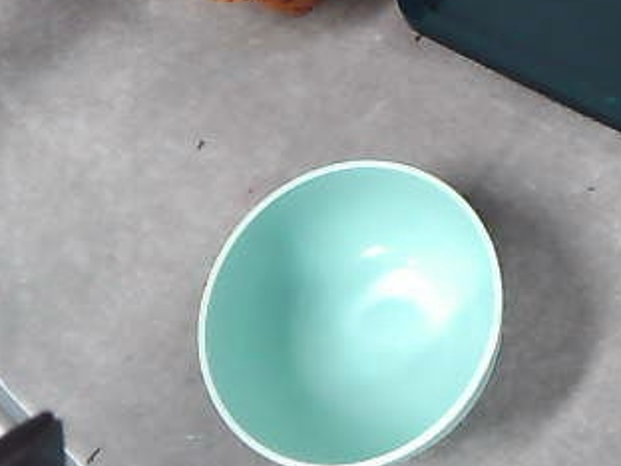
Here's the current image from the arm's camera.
distance from camera to the spot at <570, 443>? Roughly is fine. Use a full sentence.
The z-distance from the camera to the spot at <570, 443> is 13 inches.
distance from camera to the spot at <540, 277>? Roughly is fine. Use a full sentence.
The z-distance from the camera to the spot at <540, 277> is 14 inches.
distance from camera to the spot at <249, 230>? Roughly is fine. Use a full sentence.
The z-distance from the camera to the spot at <249, 230> is 15 inches.
distance from camera to the spot at <395, 174>? Roughly is fine. Use a full sentence.
The z-distance from the camera to the spot at <395, 174> is 14 inches.
distance from camera to the spot at <30, 58>? Roughly is fine. Use a full sentence.
The z-distance from the camera to the spot at <30, 58> is 21 inches.
distance from camera to the spot at <363, 291>? Roughly is fine. Use a full sentence.
The z-distance from the camera to the spot at <363, 291> is 15 inches.
Does the spot at <26, 321> fall at a range of less than 40 inches from the camera? Write 1 for yes and 0 for no.
1
How far do you reckon the spot at <363, 291> is from the spot at <30, 58>? Roughly is fine. Use a full sentence.
As the crow flies, the spot at <363, 291> to the spot at <30, 58> is 11 inches.
